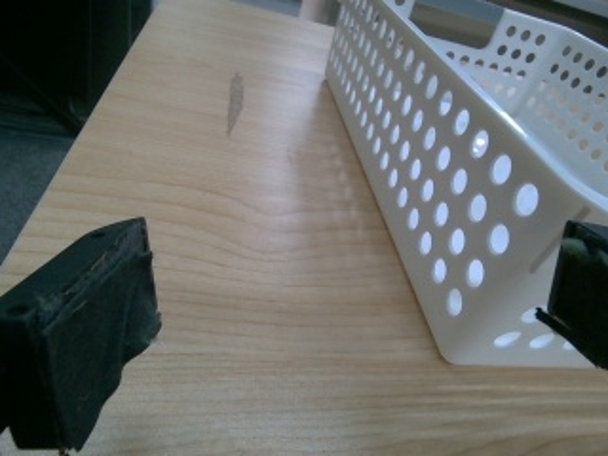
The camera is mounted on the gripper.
Input: Quick check: how far is the point at column 392, row 124 from the point at column 120, row 151 in centimetres? Roughly is fine. Just the number.
Output: 13
Input: what is distance of the point at column 120, row 151 to the camera
Answer in centimetres. Roughly is fine. Just the number.
Output: 20
Input: Please tell me the depth of the point at column 75, row 57 as seen from the camera. Answer in centimetres. Roughly is fine. Just the number.
Output: 116
Input: What distance is the point at column 481, row 177 from the camera at in centimetres? Roughly is fine. Just the number.
Output: 14
Input: I'd like the distance from the camera to the point at column 458, row 208. Answer in centimetres. Roughly is fine. Just the number.
Output: 15
Input: Range to the point at column 588, row 109 in centimetres? Roughly is fine. Just the number.
Output: 32
Input: i need the depth for the point at column 335, row 428
Answer in centimetres. Roughly is fine. Just the number.
Output: 13
Input: What distance is the point at column 392, row 124 from the camera at in centimetres? Roughly is fine. Just the number.
Output: 20
